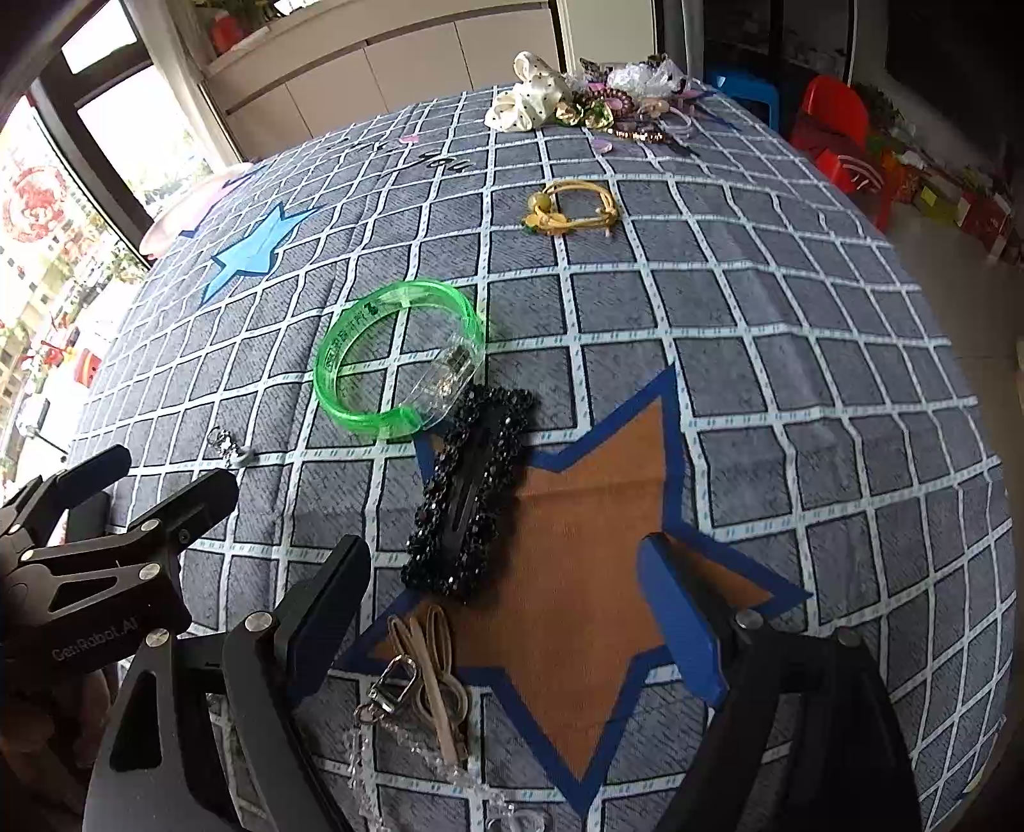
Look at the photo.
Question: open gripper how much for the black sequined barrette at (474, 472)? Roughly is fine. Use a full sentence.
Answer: The span of the black sequined barrette at (474, 472) from edge to edge is 3 centimeters.

